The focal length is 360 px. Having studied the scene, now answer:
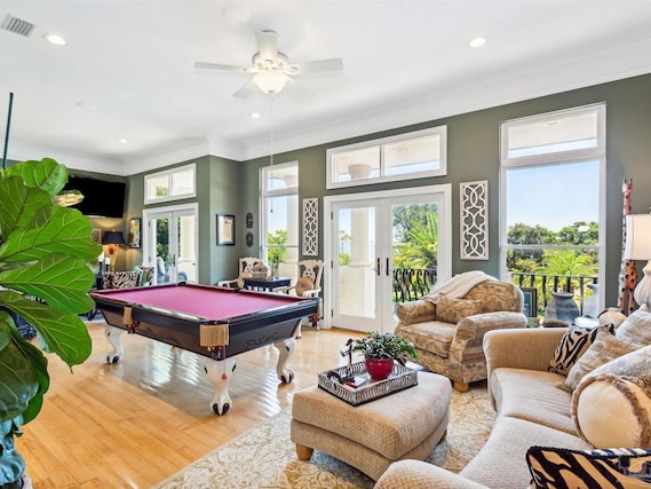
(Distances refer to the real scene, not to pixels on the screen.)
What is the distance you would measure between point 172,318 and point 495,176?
12.2ft

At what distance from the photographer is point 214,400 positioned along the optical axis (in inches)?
108

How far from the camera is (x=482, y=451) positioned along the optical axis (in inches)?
57.6

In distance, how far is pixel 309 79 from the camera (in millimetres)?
3996

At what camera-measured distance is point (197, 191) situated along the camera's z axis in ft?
21.5

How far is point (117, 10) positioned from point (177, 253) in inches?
197

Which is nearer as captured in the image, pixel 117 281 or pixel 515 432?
pixel 515 432

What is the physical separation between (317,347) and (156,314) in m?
2.27

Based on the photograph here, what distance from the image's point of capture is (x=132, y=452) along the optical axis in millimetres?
2198

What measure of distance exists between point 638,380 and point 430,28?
2.91 m

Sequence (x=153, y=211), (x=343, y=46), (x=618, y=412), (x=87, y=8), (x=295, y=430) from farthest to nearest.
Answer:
(x=153, y=211)
(x=343, y=46)
(x=87, y=8)
(x=295, y=430)
(x=618, y=412)

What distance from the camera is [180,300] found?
11.4ft

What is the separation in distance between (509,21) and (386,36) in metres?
1.00

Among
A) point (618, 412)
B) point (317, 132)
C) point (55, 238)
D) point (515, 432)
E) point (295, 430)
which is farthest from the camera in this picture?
point (317, 132)

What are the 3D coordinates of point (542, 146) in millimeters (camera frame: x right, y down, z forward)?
(2355, -1069, 4042)

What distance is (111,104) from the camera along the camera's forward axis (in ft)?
15.4

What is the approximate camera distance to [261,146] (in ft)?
21.0

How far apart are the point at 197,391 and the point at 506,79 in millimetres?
4476

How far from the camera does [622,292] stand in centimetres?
330

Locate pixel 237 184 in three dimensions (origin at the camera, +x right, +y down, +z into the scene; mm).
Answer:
(-1660, -1113, 6727)

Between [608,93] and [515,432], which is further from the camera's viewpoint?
[608,93]

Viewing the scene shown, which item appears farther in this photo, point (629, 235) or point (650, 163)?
point (650, 163)

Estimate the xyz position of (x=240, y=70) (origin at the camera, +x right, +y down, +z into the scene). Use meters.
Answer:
(-0.71, -1.44, 2.98)
